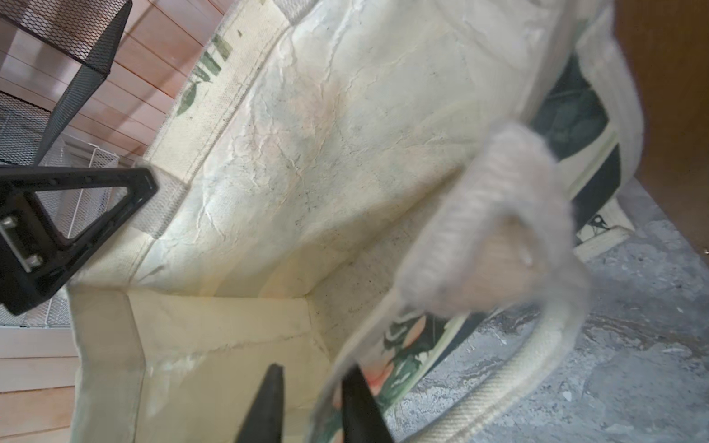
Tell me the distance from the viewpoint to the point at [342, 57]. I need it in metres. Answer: 0.172 m
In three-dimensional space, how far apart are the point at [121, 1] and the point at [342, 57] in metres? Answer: 0.345 m
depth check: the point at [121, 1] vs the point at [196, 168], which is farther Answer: the point at [121, 1]
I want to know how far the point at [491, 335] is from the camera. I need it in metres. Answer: 0.279 m
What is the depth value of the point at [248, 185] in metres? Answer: 0.204 m
